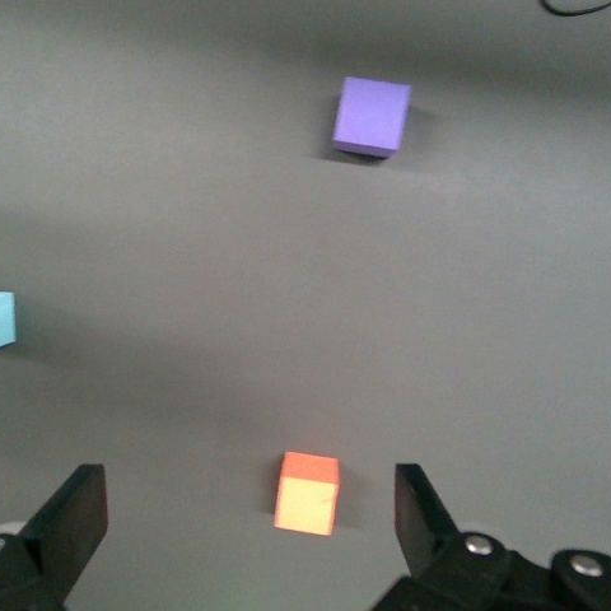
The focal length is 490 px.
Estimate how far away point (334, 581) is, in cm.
61.4
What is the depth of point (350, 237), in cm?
54.6
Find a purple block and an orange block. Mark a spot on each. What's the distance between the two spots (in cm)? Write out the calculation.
Purple block: at (373, 107), depth ≈ 46.7 cm
Orange block: at (308, 486), depth ≈ 53.4 cm
Difference across the image ≈ 39.0 cm
Depth difference = 53.4 - 46.7 = 6.7 cm
Total distance = √(difference across the image² + depth difference²) = √(39.0² + 6.7²) = 39.6 cm
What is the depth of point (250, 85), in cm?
53.2
